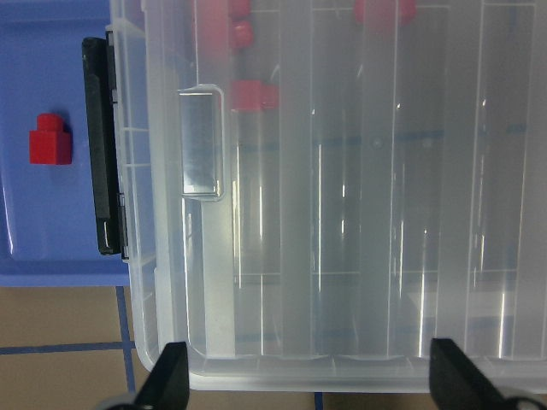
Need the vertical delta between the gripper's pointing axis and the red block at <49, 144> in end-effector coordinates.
Offset is 9.4 centimetres up.
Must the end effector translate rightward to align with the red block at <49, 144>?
no
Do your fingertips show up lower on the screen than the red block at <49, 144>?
Yes.
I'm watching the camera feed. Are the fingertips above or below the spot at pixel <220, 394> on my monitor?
In the photo, the fingertips are above the spot at pixel <220, 394>.
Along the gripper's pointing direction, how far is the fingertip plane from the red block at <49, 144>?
About 29.5 centimetres, forward only.
